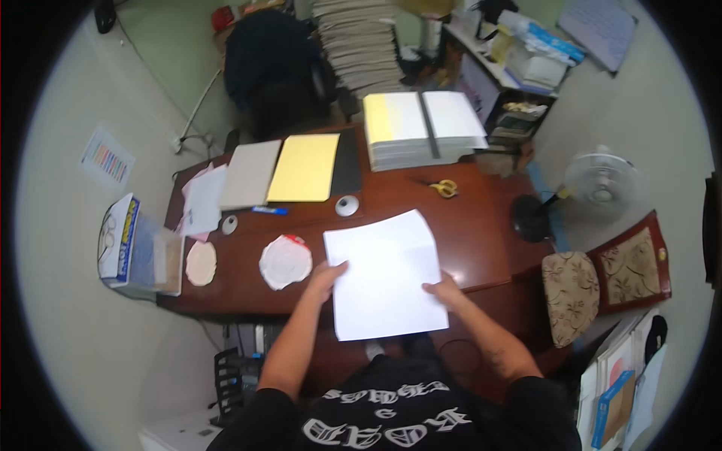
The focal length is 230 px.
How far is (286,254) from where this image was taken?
65.7cm

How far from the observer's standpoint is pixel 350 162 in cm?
76.5

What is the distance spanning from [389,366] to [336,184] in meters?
0.566

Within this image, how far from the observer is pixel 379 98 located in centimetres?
65.0

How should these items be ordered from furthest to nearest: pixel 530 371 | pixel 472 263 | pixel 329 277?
pixel 472 263 > pixel 329 277 > pixel 530 371

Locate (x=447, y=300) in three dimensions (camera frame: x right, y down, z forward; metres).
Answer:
(0.183, 0.164, 0.494)

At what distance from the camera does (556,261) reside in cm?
83.6

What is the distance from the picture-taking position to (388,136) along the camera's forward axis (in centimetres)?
59.8

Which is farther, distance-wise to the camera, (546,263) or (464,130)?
(546,263)

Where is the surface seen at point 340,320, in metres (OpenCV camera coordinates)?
(-0.066, 0.218, 0.522)

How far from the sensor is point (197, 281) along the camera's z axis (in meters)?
0.651

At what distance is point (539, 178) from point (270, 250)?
1.729 metres

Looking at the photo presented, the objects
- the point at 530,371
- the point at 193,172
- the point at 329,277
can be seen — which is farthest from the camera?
the point at 193,172

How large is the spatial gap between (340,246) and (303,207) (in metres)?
0.206

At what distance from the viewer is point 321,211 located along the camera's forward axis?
2.372ft

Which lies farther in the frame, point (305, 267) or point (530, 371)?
point (305, 267)

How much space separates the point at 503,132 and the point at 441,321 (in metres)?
1.507

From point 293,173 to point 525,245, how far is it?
1503 mm

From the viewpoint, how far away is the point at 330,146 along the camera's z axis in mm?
798

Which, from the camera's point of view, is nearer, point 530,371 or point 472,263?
point 530,371

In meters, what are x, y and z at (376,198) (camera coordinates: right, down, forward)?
(0.026, -0.094, 0.708)

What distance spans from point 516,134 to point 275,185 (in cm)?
162.8

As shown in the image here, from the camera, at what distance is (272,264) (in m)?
0.655
